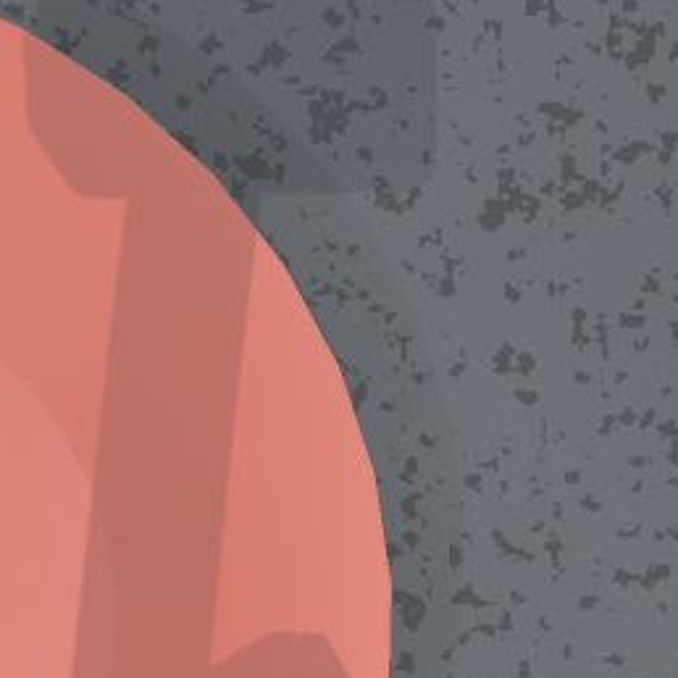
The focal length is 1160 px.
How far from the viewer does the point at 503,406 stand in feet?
0.84

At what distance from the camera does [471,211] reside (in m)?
0.26

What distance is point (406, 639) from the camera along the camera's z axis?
24.6 cm

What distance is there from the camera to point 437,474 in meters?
0.25

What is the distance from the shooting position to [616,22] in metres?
0.27

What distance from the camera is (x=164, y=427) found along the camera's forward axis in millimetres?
237

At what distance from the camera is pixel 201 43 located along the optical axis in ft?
0.85

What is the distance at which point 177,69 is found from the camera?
0.847 feet

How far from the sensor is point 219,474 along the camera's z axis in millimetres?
234
